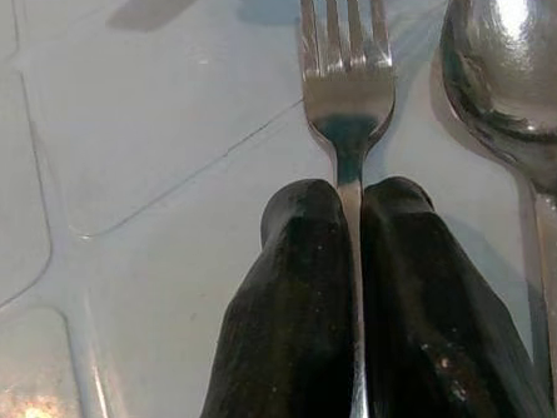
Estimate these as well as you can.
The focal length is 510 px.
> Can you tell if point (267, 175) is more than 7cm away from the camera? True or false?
true
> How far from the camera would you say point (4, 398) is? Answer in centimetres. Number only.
10.8
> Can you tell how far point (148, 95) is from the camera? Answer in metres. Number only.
0.148
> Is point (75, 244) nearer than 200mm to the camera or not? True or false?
true
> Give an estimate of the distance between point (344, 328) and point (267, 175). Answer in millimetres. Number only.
58
